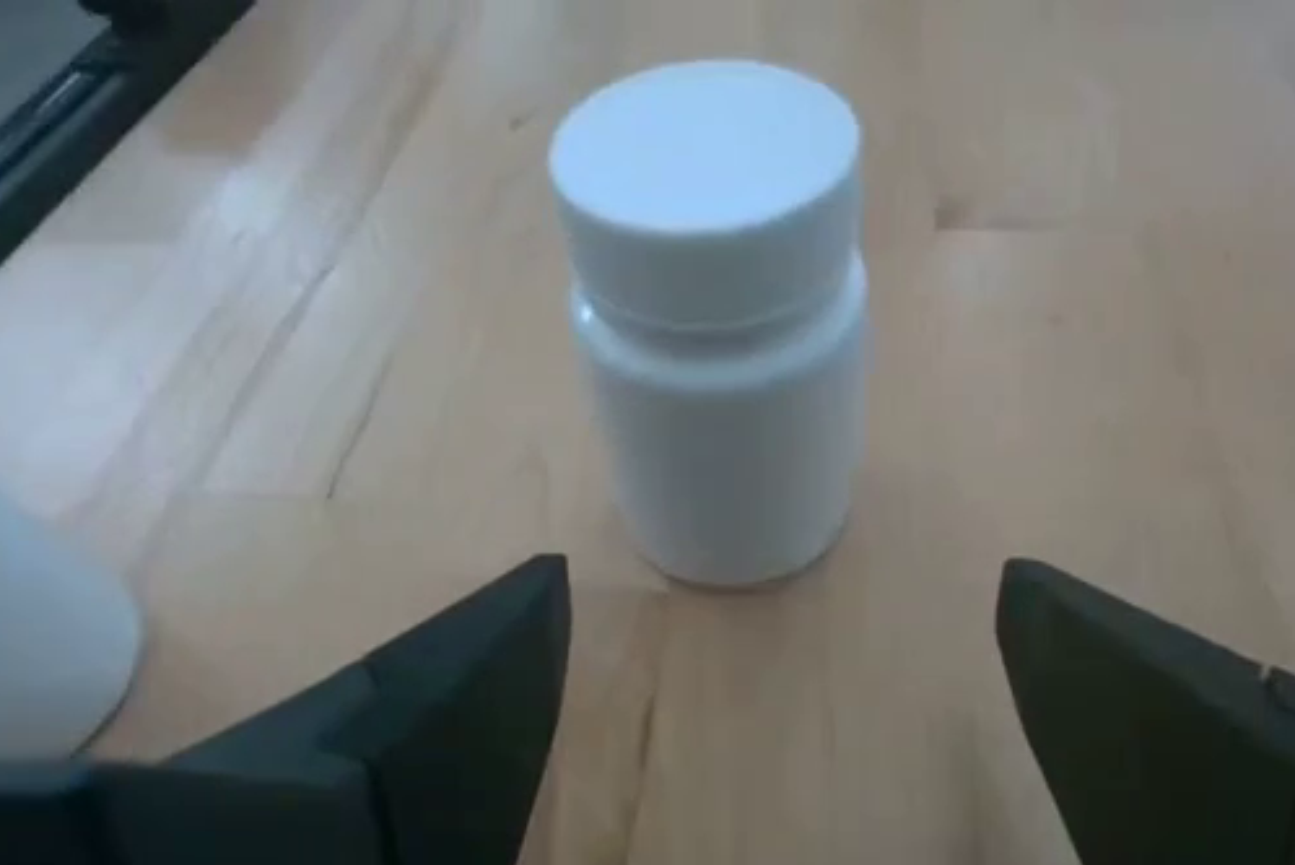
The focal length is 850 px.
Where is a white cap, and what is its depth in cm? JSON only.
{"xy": [704, 151], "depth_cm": 9.6}
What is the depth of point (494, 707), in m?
0.076
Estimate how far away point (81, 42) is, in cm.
27.8
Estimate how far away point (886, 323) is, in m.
0.181
